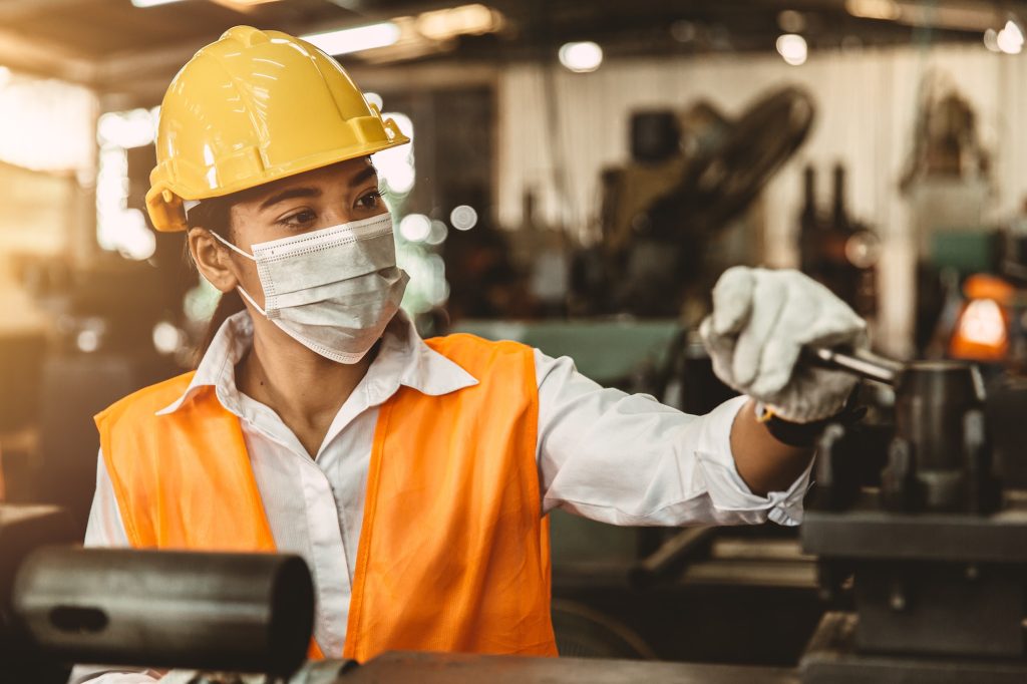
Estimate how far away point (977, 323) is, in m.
3.84
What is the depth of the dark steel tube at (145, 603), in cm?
80.5
